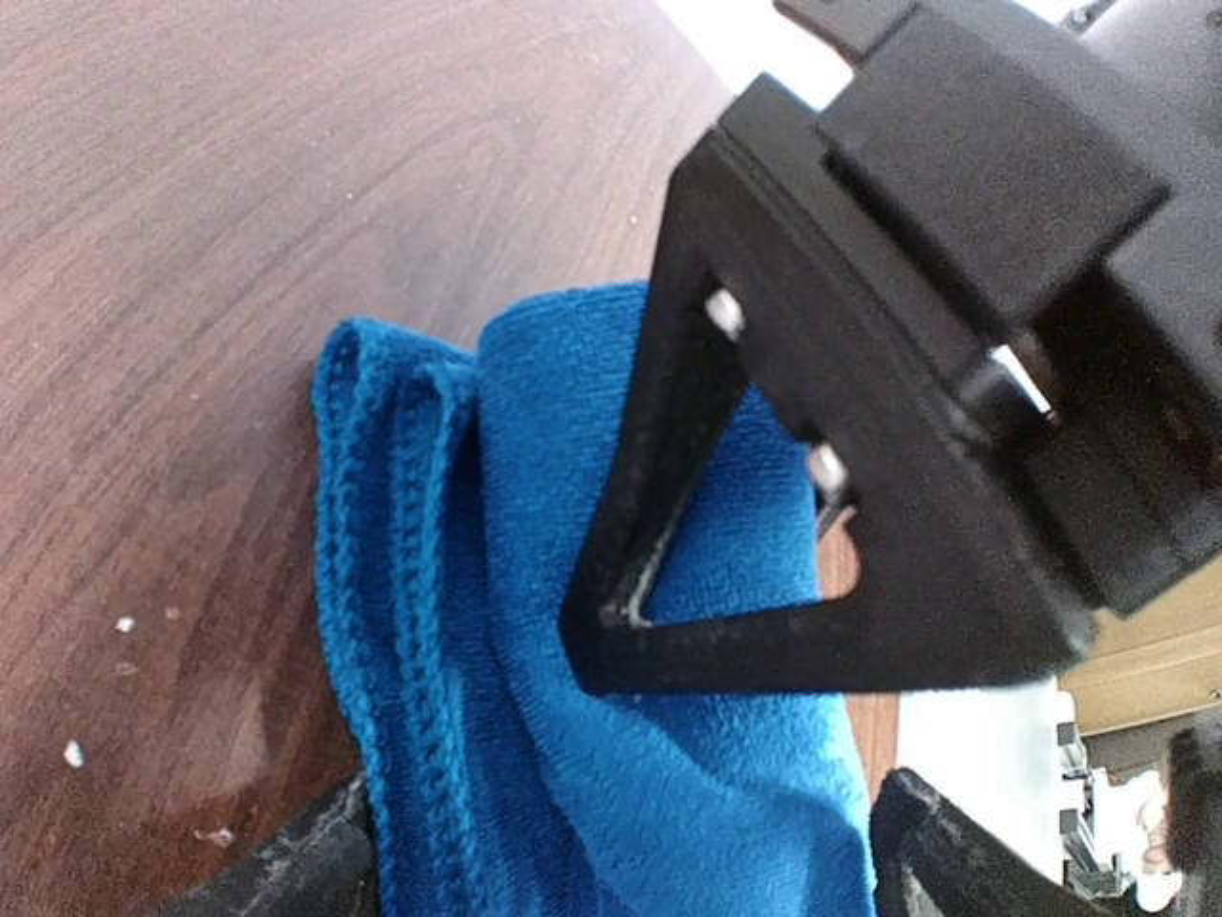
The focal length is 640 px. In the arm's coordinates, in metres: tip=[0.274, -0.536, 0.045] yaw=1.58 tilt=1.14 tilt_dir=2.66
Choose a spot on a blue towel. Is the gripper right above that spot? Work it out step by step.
Blue towel: at (527, 797)
Going straight down, the gripper lands at: (634, 811)
Gap right in the picture ≈ -0.006 m
Gap up in the picture ≈ 0.001 m
Picture right, in the arm's axes = (cos(yaw), sin(yaw)) = (cos(1.58), sin(1.58)) = (-0.009, 1.000)
Picture up, in the arm's axes = (-sin(yaw), cos(yaw)) = (-1.000, -0.009)
Move = gap right × picture right + gap up × picture up = -0.006 × (-0.009, 1.000) + 0.001 × (-1.000, -0.009) = (-0.001, -0.006) m
Goal = tip + move = (0.274, -0.536) + (-0.001, -0.006) = (0.273, -0.542) m
Distance to move = √((-0.001)² + (-0.006)²) = 0.006 m
Lined up (within 0.02 m)? 0.006 < 0.02, so yes
